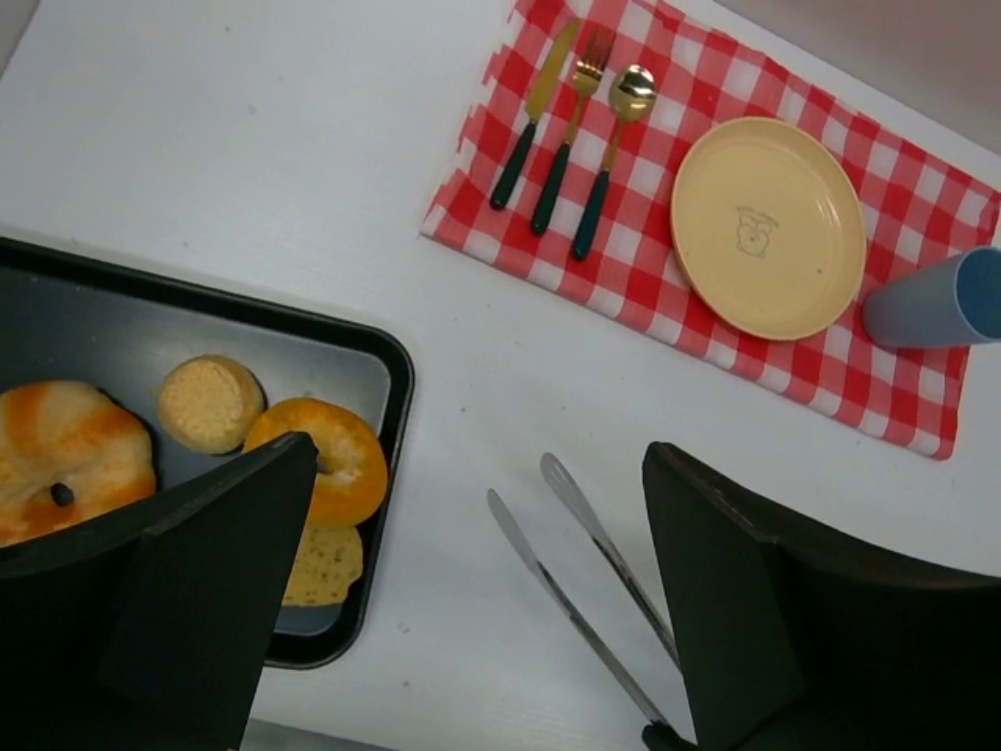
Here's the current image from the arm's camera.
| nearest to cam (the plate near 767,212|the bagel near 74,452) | the bagel |
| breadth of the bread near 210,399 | 2.4 in |
